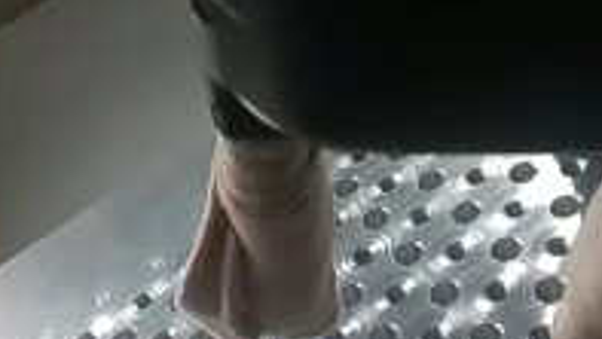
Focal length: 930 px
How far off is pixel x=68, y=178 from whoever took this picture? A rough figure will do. Approximately 67in
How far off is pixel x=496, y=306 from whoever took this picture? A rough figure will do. Approximately 9in
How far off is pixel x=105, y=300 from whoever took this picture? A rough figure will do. Approximately 12in
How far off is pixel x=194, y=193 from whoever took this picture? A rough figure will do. Approximately 12in
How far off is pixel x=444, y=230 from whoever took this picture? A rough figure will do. Approximately 10in
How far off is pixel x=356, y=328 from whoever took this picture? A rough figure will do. Approximately 10in
